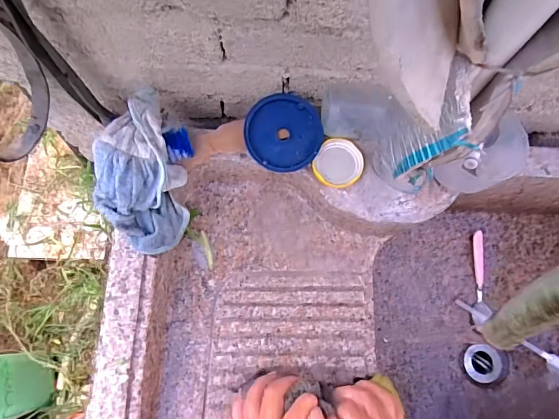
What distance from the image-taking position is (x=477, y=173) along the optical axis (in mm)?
435

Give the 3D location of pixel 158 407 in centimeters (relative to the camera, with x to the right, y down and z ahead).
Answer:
(-13.7, 22.5, 42.7)

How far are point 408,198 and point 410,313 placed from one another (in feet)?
0.81

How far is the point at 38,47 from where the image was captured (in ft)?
1.13

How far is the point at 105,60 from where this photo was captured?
0.41 metres

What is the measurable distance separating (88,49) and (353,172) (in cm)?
31.7

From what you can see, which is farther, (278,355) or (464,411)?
(464,411)

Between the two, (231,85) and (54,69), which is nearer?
(54,69)

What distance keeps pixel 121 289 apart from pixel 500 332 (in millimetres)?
355

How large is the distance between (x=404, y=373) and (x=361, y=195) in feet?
1.04

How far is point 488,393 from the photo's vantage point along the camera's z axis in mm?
571

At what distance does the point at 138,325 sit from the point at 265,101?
11.30 inches

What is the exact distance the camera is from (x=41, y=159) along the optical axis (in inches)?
45.85

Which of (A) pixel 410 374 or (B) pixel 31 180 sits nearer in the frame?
(A) pixel 410 374

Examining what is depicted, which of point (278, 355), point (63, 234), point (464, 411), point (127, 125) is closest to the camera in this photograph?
point (127, 125)

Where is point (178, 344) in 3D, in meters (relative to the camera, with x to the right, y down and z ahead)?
(-0.121, 0.164, 0.456)

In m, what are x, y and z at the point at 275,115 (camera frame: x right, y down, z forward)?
(-0.005, -0.110, 0.441)

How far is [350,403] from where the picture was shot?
0.38 m

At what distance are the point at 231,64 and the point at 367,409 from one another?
39.2 cm

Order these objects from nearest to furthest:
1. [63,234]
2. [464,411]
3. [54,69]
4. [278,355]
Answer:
[54,69]
[278,355]
[464,411]
[63,234]

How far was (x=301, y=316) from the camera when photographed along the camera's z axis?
1.586 feet

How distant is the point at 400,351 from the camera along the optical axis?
585mm

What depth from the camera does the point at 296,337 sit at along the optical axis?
1.552ft
